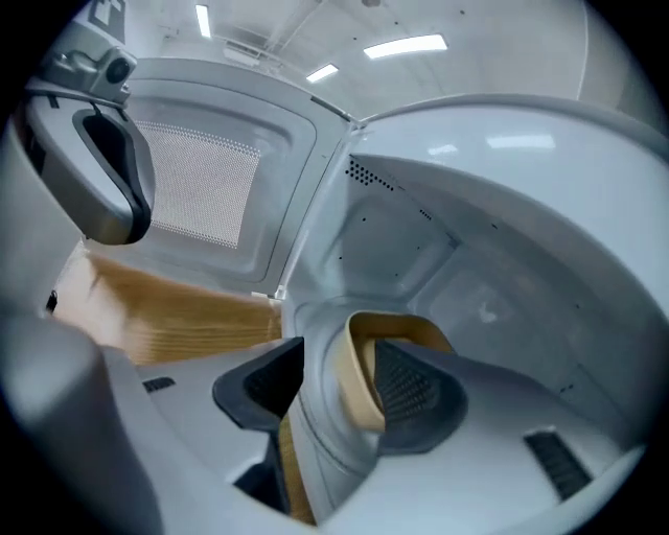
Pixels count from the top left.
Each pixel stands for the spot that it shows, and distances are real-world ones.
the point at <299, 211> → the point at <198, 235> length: 127mm.
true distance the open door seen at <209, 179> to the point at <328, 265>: 171mm.
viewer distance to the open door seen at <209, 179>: 119mm.
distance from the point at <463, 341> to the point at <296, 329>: 276mm.
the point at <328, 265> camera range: 211mm.
